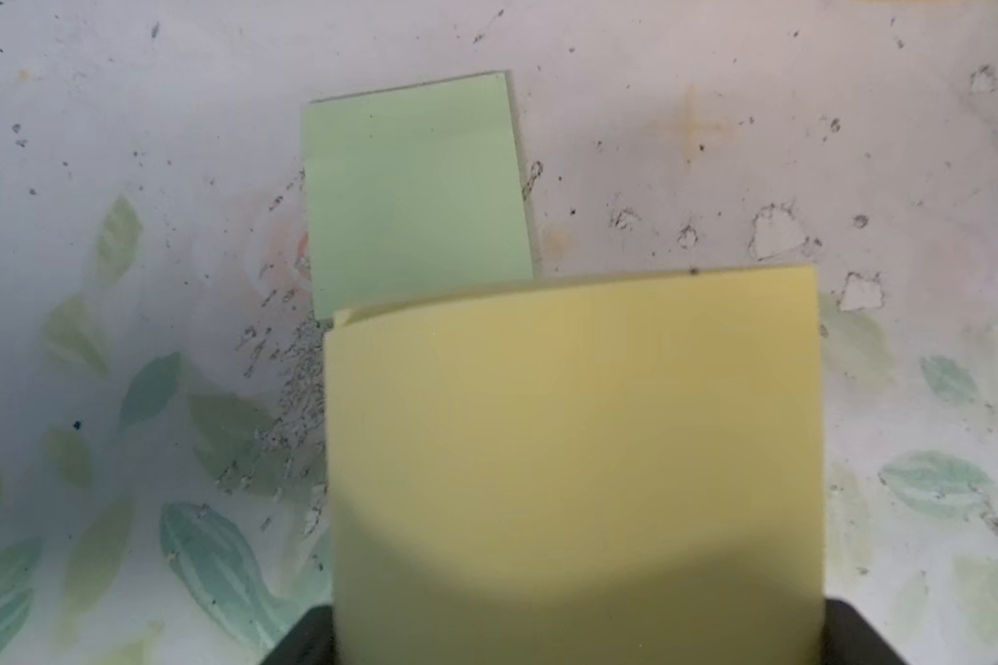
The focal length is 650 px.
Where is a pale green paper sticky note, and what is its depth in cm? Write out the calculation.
Location: (410, 157)
Edges: (307, 213), (521, 178)
Size in pixels = √((521 − 307)² + (213 − 178)²) = 217 px
Real size ≈ 7.7 cm
Distance = focal length × real size ÷ size in pixels = 650 × 7.7 ÷ 217 = 23.1 cm
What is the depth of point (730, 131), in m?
0.24
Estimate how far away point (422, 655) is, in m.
0.07
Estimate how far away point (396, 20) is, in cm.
25.3
